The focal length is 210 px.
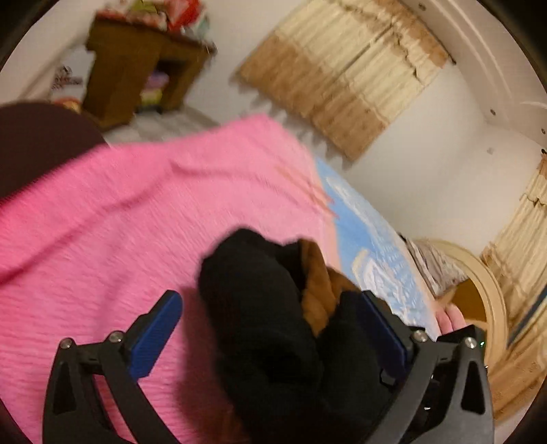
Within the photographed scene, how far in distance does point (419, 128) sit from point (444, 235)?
106.2cm

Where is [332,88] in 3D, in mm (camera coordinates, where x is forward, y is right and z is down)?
(1413, 557, -1235)

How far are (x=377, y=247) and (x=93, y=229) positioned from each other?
80.3 centimetres

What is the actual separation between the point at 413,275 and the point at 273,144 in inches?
38.62

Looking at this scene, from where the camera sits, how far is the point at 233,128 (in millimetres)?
545

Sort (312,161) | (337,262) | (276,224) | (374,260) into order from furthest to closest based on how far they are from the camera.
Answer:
(312,161) → (374,260) → (337,262) → (276,224)

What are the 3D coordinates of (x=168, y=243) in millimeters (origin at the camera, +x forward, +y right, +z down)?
(186, -96, 11)

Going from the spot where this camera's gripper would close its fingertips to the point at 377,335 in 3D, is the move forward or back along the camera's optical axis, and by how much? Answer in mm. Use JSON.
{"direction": "back", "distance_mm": 54}

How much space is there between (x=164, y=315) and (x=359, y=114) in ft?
6.552

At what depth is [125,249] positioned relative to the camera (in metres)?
0.147

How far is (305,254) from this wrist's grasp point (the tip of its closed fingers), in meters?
0.133

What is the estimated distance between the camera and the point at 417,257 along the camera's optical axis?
123.1 centimetres

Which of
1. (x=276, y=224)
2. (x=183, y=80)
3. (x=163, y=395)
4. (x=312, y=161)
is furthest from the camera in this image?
(x=183, y=80)

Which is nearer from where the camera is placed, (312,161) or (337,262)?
(337,262)

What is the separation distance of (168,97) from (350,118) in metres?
1.577

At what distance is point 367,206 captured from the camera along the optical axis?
1.153 m

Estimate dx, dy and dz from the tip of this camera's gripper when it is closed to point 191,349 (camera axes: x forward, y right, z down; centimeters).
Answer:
(0.8, -6.0, 5.8)

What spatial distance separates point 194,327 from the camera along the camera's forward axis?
152 mm

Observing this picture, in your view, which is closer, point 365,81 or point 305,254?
point 305,254

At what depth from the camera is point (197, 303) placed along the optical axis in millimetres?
170

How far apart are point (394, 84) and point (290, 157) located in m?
1.650

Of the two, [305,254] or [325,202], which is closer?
[305,254]

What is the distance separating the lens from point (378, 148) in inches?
66.21

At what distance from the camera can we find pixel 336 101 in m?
1.476

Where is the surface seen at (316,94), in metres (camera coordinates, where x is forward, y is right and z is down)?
(1.466, 0.415, -1.182)

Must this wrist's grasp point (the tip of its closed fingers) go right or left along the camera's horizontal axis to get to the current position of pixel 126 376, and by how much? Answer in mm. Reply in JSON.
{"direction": "left", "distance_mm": 44}

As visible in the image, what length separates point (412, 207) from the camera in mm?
1931
